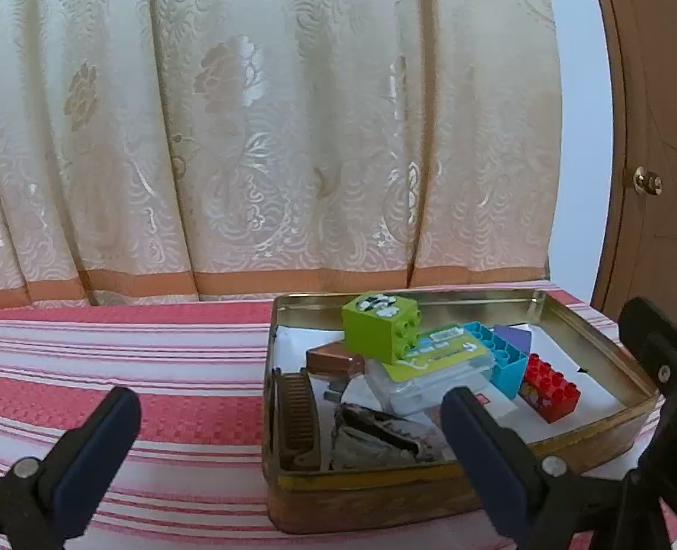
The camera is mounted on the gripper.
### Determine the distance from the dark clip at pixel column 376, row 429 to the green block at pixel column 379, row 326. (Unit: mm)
I'd say 63 mm.

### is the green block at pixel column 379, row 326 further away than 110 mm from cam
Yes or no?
yes

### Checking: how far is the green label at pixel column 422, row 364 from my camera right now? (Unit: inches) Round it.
About 9 in.

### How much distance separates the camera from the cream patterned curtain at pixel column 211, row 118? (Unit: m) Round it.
It's about 0.35 m away.

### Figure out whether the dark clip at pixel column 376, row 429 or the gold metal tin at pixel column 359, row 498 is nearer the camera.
The nearer one is the gold metal tin.

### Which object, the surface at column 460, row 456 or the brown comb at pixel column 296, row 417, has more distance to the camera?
I'd go with the brown comb at pixel column 296, row 417.

